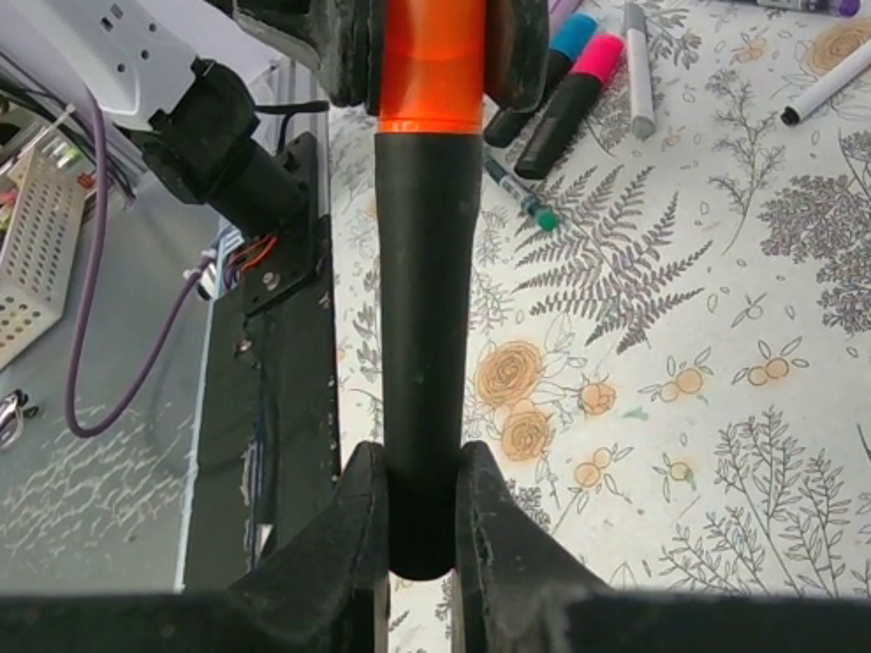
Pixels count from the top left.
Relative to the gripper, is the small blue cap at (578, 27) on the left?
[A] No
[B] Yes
[A]
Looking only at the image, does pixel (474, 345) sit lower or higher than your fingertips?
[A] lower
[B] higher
[B]
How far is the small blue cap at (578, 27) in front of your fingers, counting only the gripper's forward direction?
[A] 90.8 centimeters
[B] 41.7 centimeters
[B]
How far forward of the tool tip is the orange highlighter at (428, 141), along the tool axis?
1.2 centimeters
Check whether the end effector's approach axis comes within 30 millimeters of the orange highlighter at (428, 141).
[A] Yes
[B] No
[B]
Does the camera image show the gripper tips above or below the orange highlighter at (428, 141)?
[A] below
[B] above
[A]
